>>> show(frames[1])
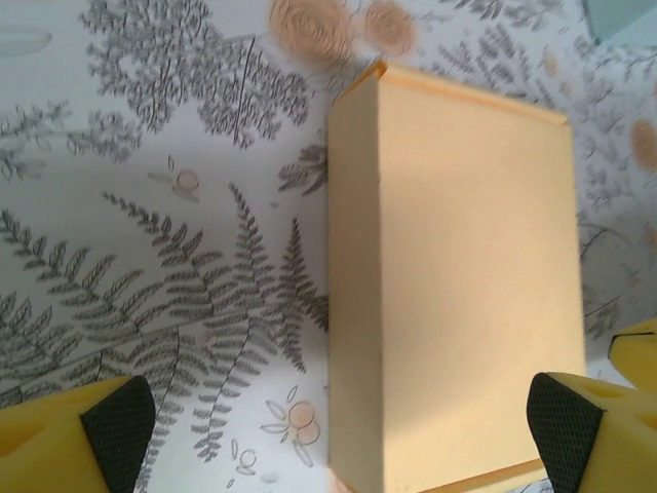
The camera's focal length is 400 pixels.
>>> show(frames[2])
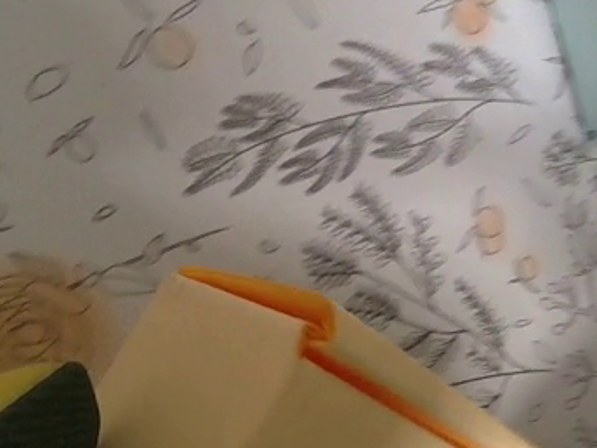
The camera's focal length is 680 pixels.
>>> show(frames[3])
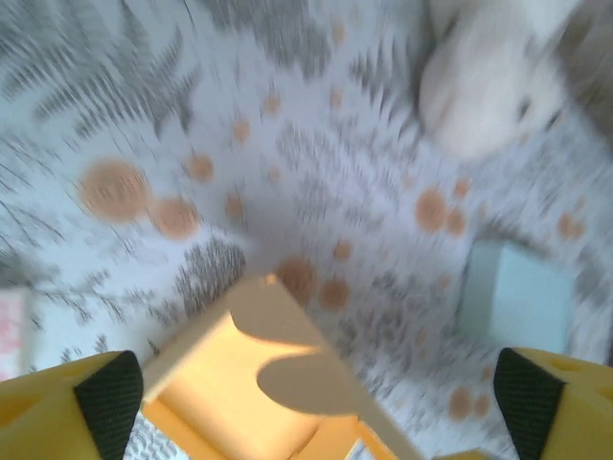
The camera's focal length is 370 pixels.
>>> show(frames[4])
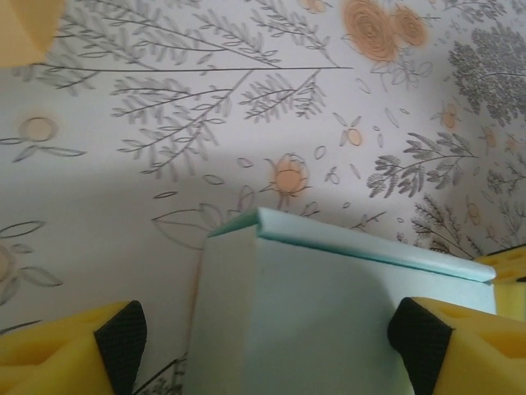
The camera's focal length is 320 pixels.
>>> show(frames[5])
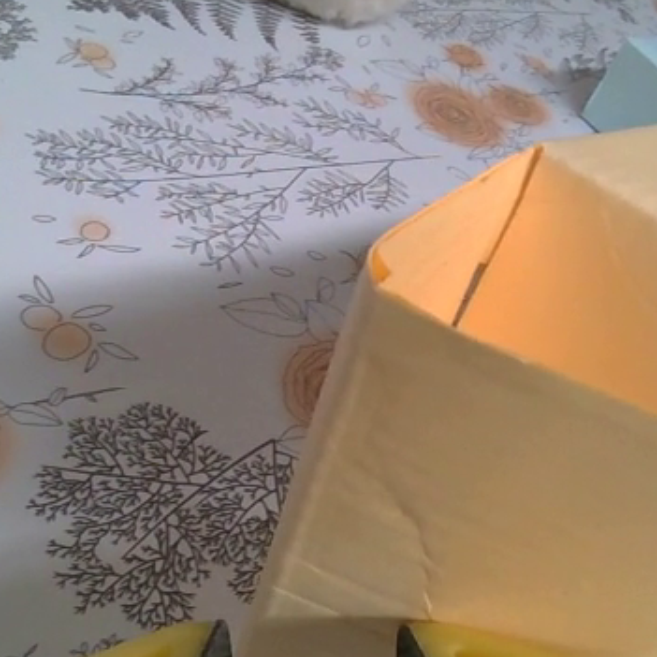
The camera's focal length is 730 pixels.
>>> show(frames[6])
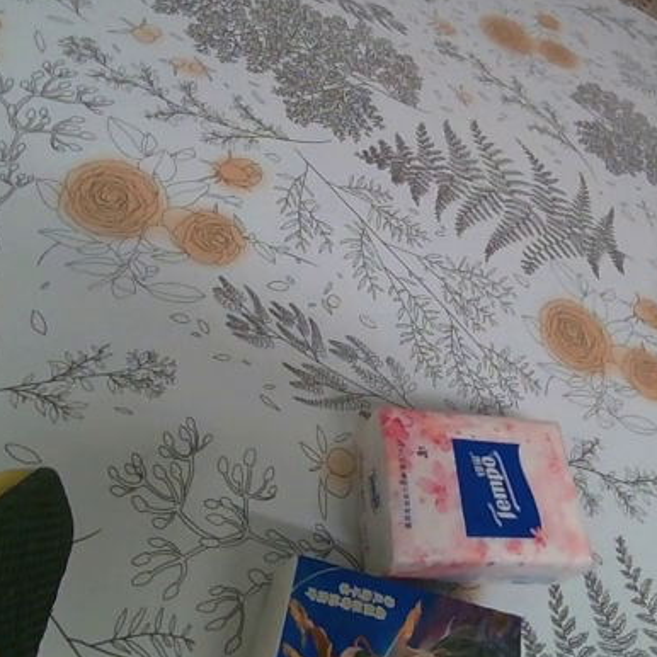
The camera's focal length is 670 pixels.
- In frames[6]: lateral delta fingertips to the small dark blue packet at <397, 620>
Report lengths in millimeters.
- Right 4mm.
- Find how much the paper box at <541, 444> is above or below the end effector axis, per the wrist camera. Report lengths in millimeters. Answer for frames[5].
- Up 36mm.
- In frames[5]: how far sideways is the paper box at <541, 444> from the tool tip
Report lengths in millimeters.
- Right 21mm.
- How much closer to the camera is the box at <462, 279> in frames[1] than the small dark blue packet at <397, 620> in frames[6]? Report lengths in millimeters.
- 41mm.
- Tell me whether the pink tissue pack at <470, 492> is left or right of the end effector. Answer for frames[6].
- Right.
